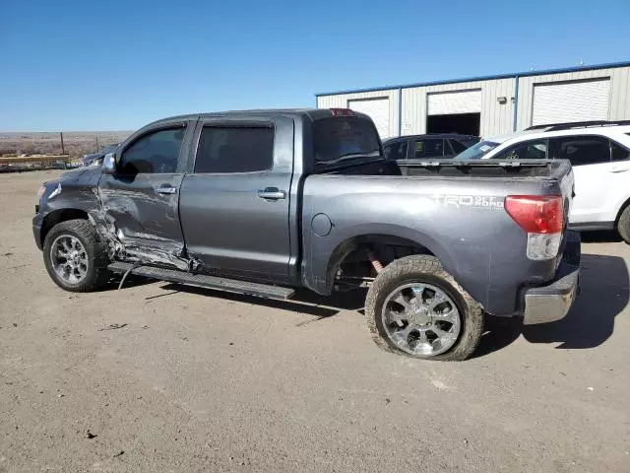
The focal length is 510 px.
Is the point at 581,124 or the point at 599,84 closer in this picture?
the point at 581,124

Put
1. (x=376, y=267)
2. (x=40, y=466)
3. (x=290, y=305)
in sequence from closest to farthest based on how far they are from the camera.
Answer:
(x=40, y=466) < (x=376, y=267) < (x=290, y=305)

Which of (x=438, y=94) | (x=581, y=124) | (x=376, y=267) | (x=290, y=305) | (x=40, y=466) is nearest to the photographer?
(x=40, y=466)

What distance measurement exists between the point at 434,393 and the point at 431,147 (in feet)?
30.9

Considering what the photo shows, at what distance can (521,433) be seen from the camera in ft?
9.61

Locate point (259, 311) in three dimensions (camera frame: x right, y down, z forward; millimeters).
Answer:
(-547, 741, 5020)

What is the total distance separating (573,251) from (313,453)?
2.69 meters

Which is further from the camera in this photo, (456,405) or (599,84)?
(599,84)

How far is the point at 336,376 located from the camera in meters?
3.67

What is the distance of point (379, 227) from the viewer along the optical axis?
12.4 ft

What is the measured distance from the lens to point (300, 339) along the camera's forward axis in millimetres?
4344

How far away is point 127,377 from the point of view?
373cm

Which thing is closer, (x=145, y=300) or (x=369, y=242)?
(x=369, y=242)

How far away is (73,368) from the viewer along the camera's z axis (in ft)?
12.8

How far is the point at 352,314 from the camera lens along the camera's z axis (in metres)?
4.87

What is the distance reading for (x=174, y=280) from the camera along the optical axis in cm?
490

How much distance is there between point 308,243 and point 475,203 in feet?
4.57

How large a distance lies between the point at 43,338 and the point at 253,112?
108 inches

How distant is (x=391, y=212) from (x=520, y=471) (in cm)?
182

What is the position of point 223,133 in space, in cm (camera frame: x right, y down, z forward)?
(-85, -96, 475)

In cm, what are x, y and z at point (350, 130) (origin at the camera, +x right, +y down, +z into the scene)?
(35, -104, 503)

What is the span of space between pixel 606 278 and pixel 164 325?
4805 mm

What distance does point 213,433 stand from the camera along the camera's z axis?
9.89 feet
